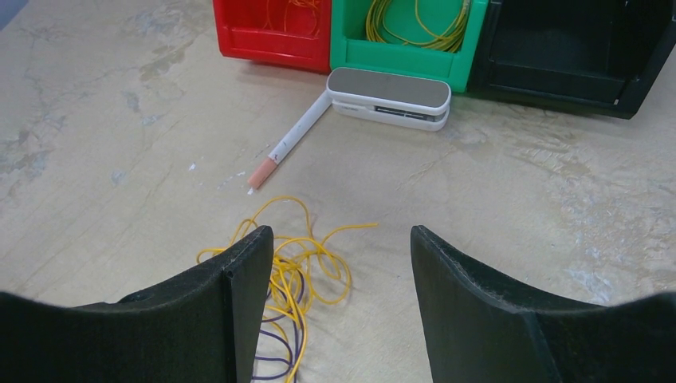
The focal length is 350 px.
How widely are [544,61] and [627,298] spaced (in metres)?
0.206

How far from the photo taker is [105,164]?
0.362m

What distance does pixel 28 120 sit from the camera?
407 mm

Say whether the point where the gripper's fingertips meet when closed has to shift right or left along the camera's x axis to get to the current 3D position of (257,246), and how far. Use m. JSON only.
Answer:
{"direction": "left", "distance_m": 0.029}

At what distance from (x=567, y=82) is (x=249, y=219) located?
0.908 feet

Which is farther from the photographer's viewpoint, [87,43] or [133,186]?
[87,43]

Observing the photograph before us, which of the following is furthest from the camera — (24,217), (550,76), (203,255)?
(24,217)

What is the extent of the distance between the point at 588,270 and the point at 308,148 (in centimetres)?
24.4

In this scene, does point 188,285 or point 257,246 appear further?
point 257,246

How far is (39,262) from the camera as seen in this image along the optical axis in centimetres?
33.5

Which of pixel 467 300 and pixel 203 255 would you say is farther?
pixel 203 255

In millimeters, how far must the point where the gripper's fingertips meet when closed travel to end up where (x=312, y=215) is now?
152

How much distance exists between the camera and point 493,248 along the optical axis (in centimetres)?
26.3

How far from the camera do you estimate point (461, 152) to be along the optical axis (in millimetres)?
295

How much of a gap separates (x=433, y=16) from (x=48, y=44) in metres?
0.491

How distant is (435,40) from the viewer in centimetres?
33.0

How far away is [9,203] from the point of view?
1.208 ft

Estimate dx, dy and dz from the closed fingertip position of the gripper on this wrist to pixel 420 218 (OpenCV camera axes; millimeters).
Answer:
(63, 2, 132)

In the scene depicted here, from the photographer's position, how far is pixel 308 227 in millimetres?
296

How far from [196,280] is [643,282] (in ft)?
0.953

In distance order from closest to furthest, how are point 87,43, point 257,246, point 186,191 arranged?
point 257,246
point 186,191
point 87,43

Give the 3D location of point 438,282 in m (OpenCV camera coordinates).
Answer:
(0.029, 0.026, 0.105)

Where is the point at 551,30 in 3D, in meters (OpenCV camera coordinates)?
(0.193, -0.156, 0.320)

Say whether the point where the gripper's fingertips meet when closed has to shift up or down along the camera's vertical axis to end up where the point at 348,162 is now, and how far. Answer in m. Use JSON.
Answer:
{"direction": "up", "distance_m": 0.046}

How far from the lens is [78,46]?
1.436 feet

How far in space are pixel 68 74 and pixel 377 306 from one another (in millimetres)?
463

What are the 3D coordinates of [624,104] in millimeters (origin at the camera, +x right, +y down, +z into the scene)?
(204, -67, 249)
